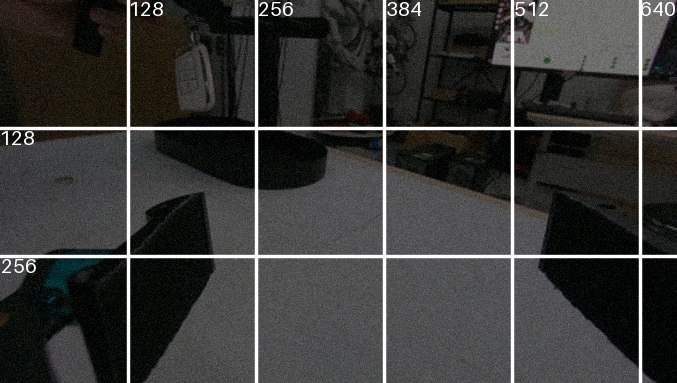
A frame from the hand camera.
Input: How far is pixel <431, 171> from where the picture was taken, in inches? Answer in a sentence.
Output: Pixel <431, 171> sits about 67.4 in away.
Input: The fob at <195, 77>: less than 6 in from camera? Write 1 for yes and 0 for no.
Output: 0
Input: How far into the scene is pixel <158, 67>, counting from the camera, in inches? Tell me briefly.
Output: Looks like 71.7 in.
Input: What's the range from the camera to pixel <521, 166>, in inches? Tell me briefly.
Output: Close to 100.1 in.
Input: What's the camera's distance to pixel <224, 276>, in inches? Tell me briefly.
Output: Around 10.1 in.
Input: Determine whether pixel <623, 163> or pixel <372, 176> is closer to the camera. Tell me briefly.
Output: Pixel <372, 176>, by the look of it.
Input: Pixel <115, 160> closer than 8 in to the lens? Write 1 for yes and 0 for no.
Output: 0
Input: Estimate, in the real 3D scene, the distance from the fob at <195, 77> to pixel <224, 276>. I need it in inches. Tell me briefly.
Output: About 8.1 in.
